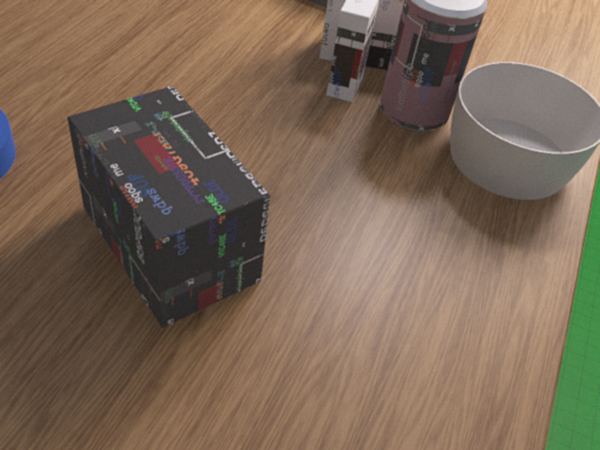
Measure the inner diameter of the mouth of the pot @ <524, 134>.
~12.1 cm

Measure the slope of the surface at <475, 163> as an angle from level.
~80 degrees

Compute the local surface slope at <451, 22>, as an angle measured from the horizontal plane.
~90 degrees

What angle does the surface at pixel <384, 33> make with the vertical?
~0 degrees

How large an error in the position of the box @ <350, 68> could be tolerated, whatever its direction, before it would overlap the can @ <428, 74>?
~2.5 cm

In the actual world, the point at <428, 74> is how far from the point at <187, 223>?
~27.7 cm

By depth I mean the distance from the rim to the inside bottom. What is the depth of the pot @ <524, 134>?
~5.6 cm

